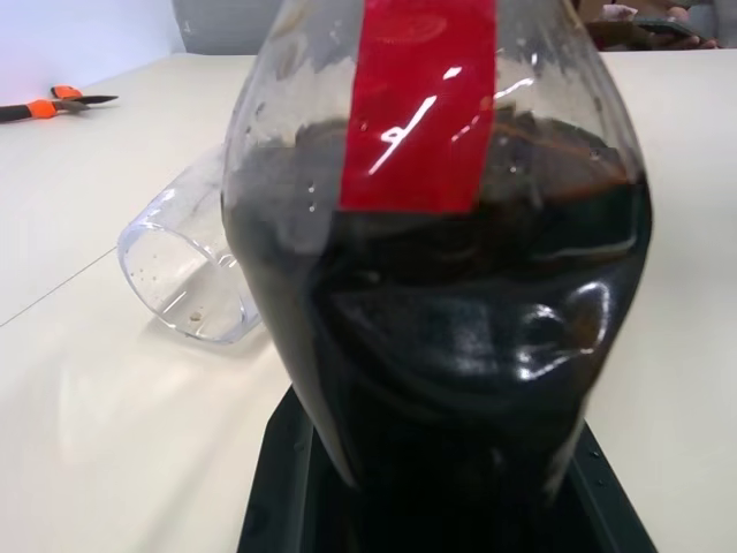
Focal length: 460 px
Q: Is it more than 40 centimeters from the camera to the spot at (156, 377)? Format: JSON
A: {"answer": false}
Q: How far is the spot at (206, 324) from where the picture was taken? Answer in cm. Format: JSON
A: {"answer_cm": 21.3}
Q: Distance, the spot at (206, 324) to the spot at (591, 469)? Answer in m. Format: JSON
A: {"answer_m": 0.183}
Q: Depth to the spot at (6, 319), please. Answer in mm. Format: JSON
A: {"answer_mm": 237}
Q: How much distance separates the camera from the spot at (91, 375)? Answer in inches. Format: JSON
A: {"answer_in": 7.8}
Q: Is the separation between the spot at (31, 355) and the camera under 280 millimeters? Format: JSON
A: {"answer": true}
